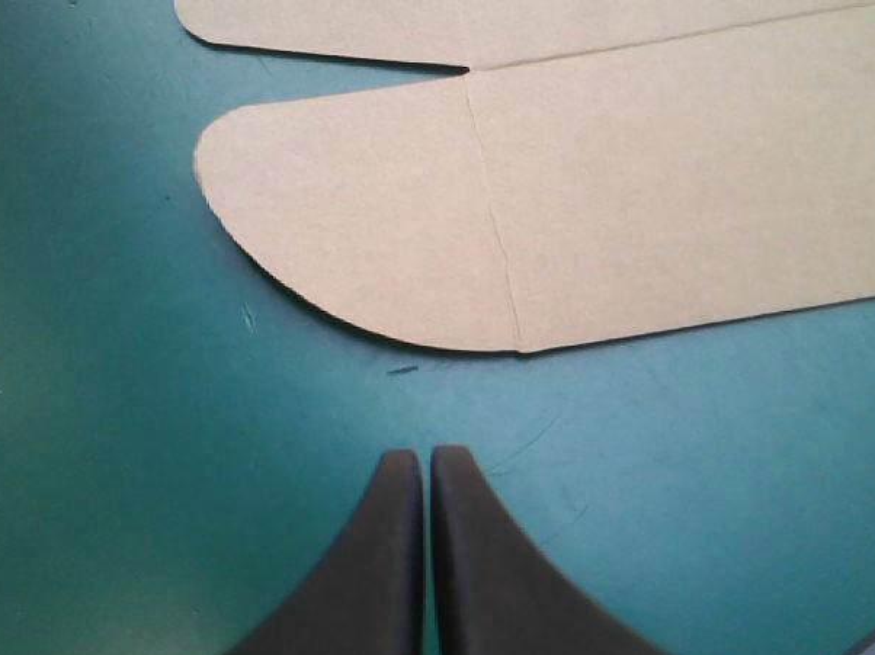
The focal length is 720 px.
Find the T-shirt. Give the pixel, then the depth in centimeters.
I can't spot any T-shirt.

Does this frame include the bare teal-green table cover? True or false?
true

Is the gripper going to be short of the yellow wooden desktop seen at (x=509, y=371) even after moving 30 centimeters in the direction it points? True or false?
The camera can't see the yellow wooden desktop from here.

flat brown cardboard box visible? True or false?
true

